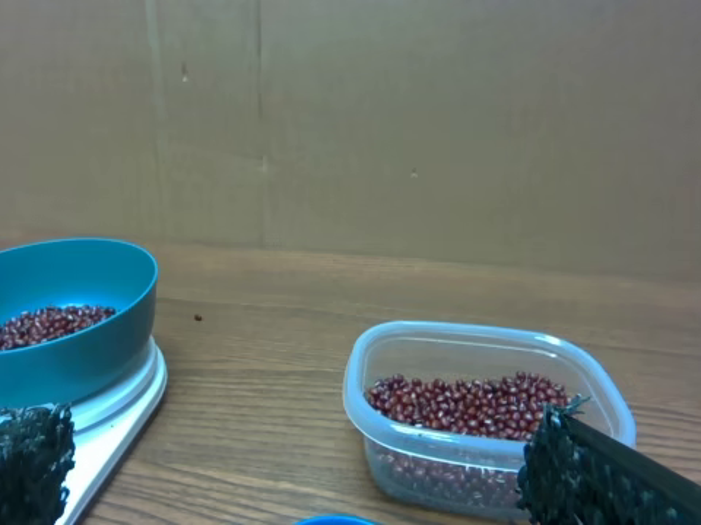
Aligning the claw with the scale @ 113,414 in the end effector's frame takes 13.3 centimetres to the left and 15.9 centimetres down.
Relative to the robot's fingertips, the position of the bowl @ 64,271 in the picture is higher.
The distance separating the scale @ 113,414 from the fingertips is 27.3 centimetres.
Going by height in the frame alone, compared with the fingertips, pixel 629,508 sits lower.
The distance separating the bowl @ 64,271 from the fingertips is 37.8 centimetres.
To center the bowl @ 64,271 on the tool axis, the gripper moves 21.1 centimetres to the left and 10.8 centimetres down.
